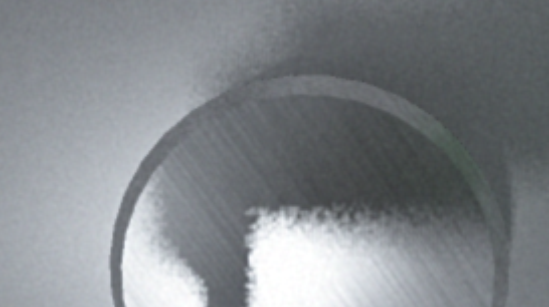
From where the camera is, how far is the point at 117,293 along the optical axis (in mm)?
146

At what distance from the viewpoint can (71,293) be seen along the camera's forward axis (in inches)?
7.22

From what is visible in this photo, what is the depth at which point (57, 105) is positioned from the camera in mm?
180

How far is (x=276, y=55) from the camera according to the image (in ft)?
0.559

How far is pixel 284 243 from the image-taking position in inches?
5.44
